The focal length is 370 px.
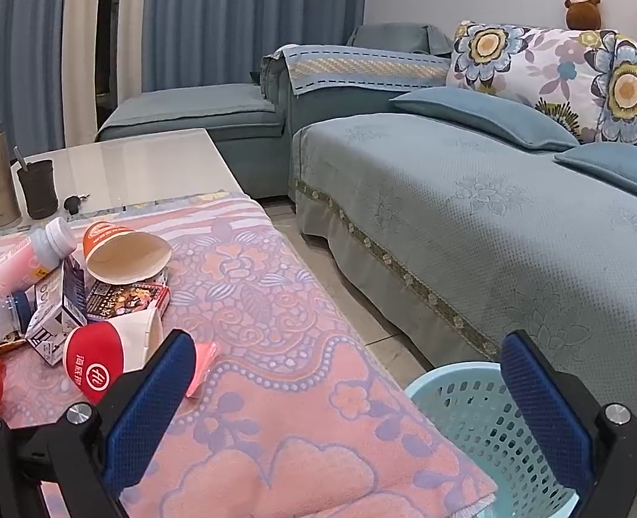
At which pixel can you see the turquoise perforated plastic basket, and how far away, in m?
(468, 420), 0.518 m

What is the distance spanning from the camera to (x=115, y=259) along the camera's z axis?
338 mm

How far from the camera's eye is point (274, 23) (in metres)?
2.060

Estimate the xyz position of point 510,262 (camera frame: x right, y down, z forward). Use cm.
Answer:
(28.8, 0.9, 50.9)

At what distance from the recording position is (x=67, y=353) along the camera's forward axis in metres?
0.232

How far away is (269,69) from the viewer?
1.397m

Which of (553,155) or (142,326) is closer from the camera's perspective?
(142,326)

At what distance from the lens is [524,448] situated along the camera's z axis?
456 millimetres

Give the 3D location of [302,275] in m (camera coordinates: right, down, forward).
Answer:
(-0.017, 0.019, 0.411)

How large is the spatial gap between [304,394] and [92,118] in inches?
93.67

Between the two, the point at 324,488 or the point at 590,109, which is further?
the point at 590,109

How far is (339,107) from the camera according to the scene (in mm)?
1214

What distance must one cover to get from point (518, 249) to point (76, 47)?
97.14 inches

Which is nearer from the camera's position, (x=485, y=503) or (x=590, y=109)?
(x=485, y=503)

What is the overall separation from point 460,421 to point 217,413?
42.7 centimetres

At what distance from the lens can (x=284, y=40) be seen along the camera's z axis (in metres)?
2.156

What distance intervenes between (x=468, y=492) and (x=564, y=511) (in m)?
0.228

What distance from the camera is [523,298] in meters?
0.498
